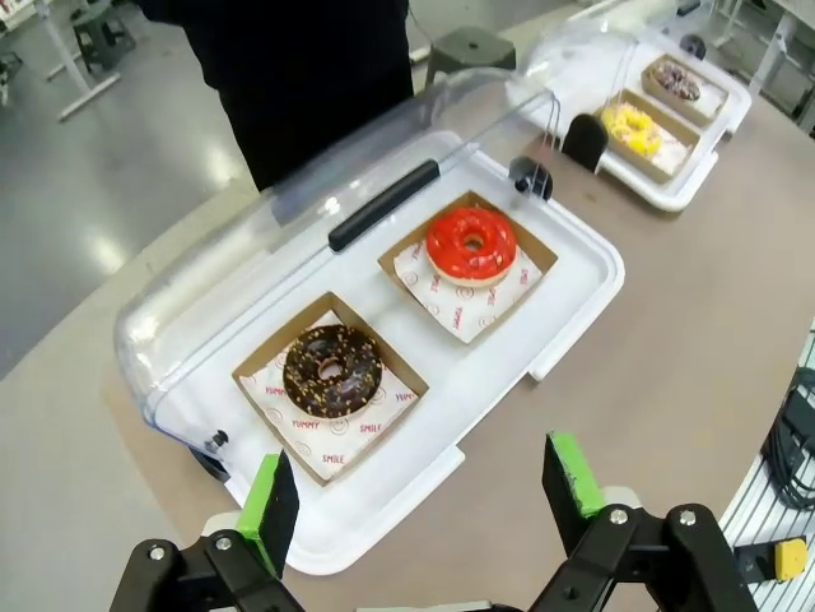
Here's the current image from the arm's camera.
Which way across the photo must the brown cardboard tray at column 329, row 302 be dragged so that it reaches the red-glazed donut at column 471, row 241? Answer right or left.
Right
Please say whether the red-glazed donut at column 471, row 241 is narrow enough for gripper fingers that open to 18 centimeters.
Yes
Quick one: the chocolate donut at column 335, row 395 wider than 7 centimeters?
Yes
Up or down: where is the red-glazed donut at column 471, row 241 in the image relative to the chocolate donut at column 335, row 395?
Up
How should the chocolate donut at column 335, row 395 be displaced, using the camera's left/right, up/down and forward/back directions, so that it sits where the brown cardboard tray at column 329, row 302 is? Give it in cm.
1.4 centimeters left; 8.4 centimeters up; 5.1 centimeters forward
